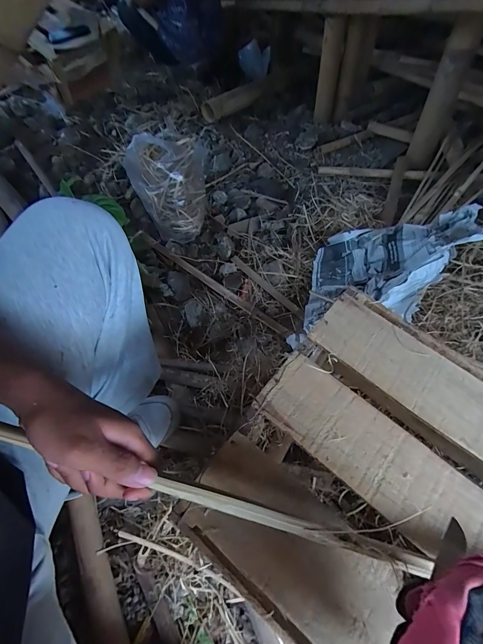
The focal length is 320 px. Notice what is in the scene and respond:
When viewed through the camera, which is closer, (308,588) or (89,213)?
(308,588)

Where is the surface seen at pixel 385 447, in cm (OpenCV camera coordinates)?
(15.7, 13.7, 34.8)

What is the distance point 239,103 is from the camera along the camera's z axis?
1.61 metres

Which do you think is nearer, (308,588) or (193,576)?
(308,588)

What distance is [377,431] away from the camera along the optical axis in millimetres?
357

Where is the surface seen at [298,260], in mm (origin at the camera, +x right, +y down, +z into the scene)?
(188, -203, 1062)

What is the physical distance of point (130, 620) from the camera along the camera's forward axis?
57.4 cm

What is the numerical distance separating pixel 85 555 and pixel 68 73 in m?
1.94

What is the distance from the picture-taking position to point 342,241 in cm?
96.3

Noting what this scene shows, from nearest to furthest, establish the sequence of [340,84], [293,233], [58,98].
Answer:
[293,233] → [340,84] → [58,98]

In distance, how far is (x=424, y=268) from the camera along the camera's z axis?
0.83 meters

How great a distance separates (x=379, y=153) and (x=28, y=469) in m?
1.59

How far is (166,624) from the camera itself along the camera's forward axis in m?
0.57

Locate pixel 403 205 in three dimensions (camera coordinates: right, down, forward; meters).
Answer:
(0.605, -0.434, 1.190)

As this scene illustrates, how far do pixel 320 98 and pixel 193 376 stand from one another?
1.50 m

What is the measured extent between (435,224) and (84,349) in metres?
1.05

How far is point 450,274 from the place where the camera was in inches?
35.36

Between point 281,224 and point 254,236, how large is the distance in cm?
12.0

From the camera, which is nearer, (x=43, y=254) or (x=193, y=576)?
(x=43, y=254)

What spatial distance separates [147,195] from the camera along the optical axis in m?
0.99

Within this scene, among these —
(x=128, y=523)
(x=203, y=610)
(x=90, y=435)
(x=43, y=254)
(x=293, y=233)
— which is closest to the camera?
(x=90, y=435)

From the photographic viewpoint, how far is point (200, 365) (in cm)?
77.9

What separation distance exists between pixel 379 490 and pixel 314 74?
6.513 ft
